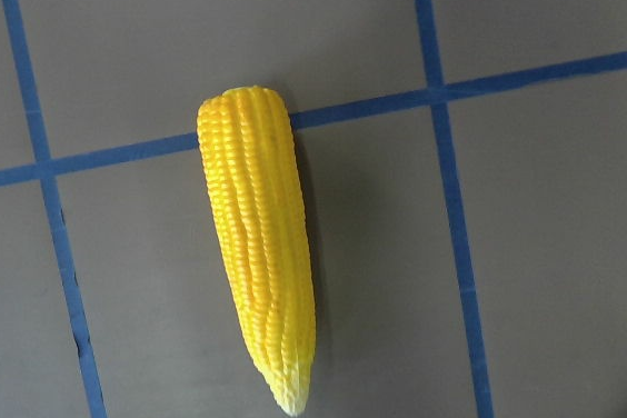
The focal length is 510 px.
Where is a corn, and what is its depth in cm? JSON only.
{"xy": [245, 136], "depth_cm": 26.8}
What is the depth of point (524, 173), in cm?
30.3
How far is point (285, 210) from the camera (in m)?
0.276
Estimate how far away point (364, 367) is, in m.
0.319
